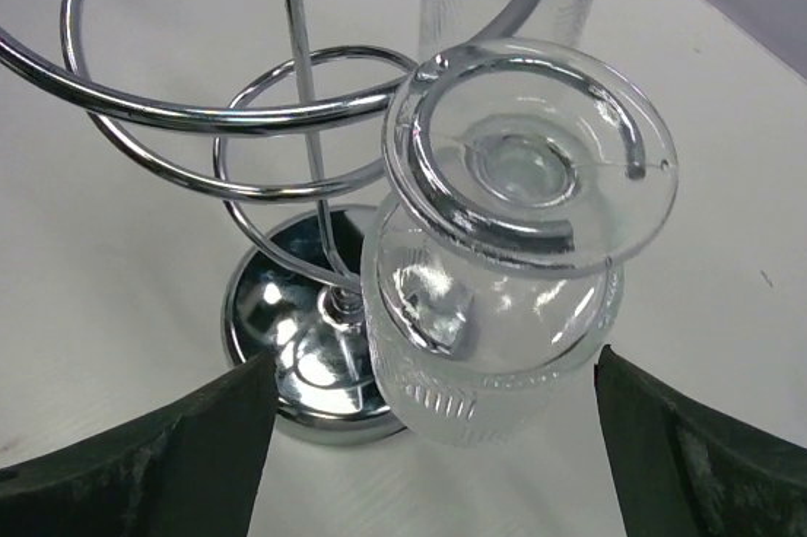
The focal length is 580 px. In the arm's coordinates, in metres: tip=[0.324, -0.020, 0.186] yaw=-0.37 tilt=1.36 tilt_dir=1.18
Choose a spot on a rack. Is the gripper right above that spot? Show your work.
Rack: at (301, 330)
Going straight down, the gripper lands at: (434, 372)
Gap right in the picture ≈ -0.062 m
Gap up in the picture ≈ 0.079 m
Picture right, in the arm's axes = (cos(yaw), sin(yaw)) = (cos(-0.37), sin(-0.37)) = (0.932, -0.362)
Picture up, in the arm's axes = (-sin(yaw), cos(yaw)) = (0.362, 0.932)
Move = gap right · picture right + gap up · picture up = -0.062 · (0.932, -0.362) + 0.079 · (0.362, 0.932) = (-0.029, 0.096) m
New position = tip + move = (0.324, -0.020) + (-0.029, 0.096) = (0.295, 0.076) m
Length of the move = √((-0.029)² + 0.096²) = 0.100 m
Lined up (within 0.02 m)? 0.100 ≥ 0.02, so no
